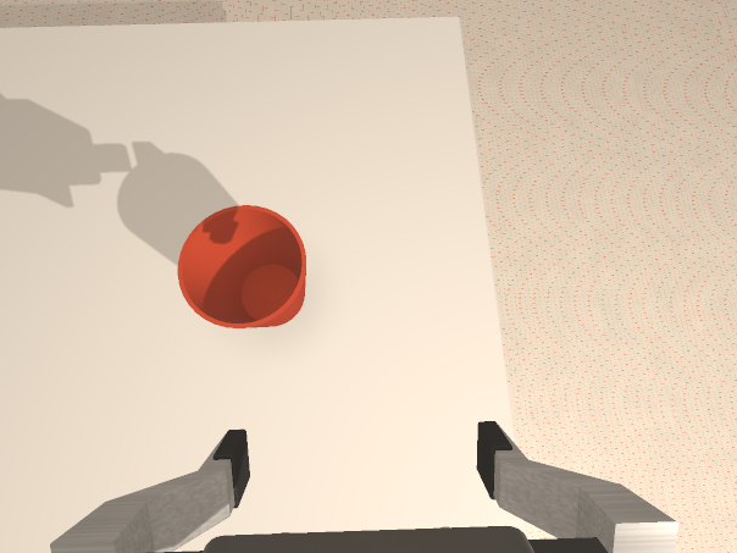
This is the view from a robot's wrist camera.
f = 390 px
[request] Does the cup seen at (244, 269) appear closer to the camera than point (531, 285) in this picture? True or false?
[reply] True.
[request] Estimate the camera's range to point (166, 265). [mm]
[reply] 357 millimetres.
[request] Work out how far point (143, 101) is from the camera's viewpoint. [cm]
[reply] 39.8 centimetres.
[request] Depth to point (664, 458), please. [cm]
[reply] 101.7 centimetres.
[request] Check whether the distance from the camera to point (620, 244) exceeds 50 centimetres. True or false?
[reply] True.
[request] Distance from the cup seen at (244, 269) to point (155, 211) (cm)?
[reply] 11.3 centimetres.
